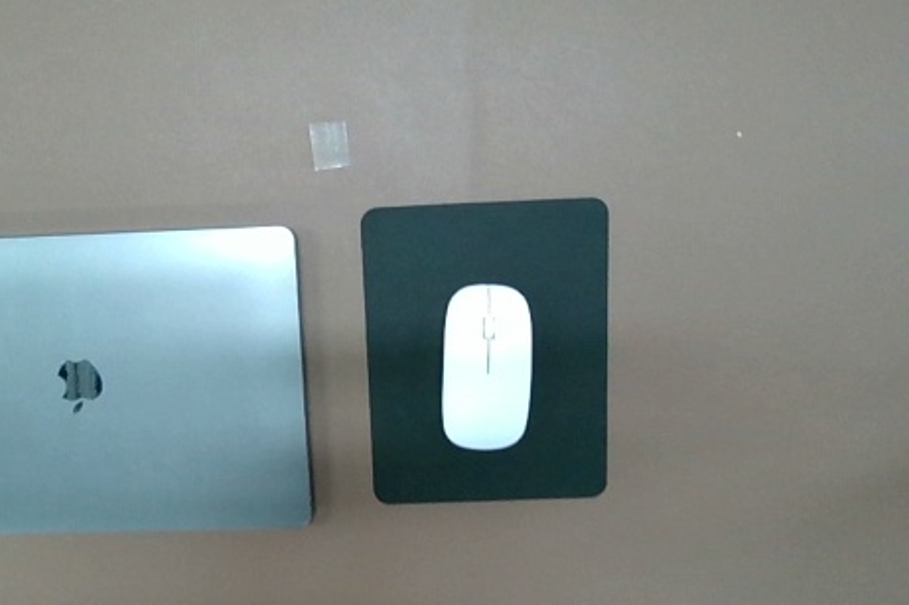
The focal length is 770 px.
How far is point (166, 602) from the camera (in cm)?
56.4
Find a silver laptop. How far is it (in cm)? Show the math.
Position in the image: (77, 383)
Opposite edges: (77, 235), (90, 530)
Span in the image = √((90 − 77)² + (530 − 235)²) = 295 px
Physical span ≈ 21.1 cm
Depth = focal length × physical span / span in the image = 770 × 21.1 / 295 = 55.1 cm
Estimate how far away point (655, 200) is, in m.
0.50
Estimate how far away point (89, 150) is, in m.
0.51
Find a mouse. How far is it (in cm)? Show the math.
Position in the image: (486, 397)
Opposite edges: (487, 284), (487, 450)
Span in the image = 450 − 284 = 166 px
Physical span ≈ 11.5 cm
Depth = focal length × physical span / span in the image = 770 × 11.5 / 166 = 53.3 cm
